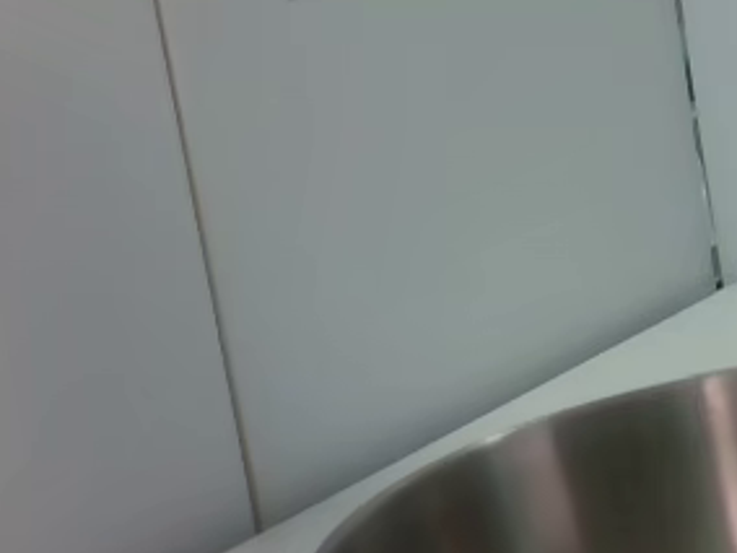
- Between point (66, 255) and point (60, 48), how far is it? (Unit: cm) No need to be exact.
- About 7 cm apart.
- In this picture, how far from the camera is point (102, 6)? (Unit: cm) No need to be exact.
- Point (102, 6) sits about 58 cm away.
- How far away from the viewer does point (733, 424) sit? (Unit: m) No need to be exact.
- Estimated at 0.40 m.
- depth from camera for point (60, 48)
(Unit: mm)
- I'd estimate 570 mm.
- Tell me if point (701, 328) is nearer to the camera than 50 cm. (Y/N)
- N
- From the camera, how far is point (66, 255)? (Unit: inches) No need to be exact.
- Roughly 23 in from the viewpoint.
